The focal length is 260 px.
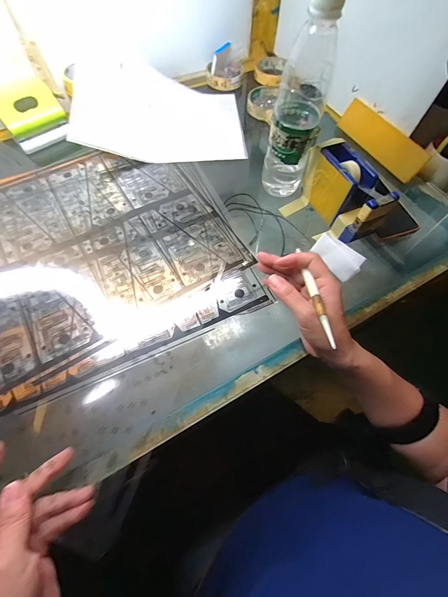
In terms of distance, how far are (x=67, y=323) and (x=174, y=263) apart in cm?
15.8

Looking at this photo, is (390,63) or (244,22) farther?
(244,22)

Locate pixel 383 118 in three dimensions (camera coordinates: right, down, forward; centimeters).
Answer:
(28.9, -32.6, 46.6)

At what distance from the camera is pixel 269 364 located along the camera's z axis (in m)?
0.316

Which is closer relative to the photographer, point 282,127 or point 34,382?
point 34,382

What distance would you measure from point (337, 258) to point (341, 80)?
415 millimetres

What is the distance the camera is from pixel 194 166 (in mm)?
468

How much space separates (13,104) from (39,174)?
12.4cm

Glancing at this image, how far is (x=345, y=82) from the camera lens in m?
0.502

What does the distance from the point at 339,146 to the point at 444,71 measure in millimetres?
181

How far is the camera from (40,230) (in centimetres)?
39.3

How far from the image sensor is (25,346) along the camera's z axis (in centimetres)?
31.5

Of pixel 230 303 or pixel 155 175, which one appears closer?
pixel 230 303

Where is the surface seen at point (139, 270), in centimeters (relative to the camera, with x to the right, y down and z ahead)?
(-12.0, -3.9, 36.4)

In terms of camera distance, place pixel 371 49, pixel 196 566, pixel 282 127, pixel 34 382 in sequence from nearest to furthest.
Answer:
1. pixel 34 382
2. pixel 282 127
3. pixel 196 566
4. pixel 371 49

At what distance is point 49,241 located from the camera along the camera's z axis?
0.386 metres

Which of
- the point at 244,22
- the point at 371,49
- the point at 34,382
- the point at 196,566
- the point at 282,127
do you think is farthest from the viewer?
the point at 244,22

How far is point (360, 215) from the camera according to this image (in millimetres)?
338

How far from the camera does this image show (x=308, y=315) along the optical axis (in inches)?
10.50

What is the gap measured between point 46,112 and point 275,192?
437mm

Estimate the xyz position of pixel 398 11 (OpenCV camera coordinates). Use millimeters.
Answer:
(261, -432, 387)

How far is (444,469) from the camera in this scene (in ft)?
0.892

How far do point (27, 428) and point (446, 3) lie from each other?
2.310ft
